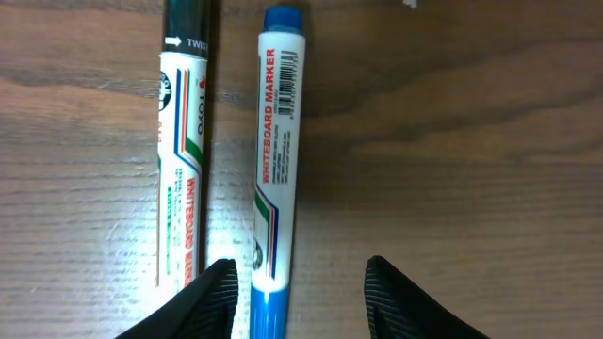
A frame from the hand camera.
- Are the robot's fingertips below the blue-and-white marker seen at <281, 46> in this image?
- yes
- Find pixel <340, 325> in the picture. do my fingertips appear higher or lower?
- higher
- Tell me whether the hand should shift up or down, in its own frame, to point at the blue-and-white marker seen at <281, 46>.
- up
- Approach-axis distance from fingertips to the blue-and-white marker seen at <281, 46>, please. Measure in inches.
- 1.4 in
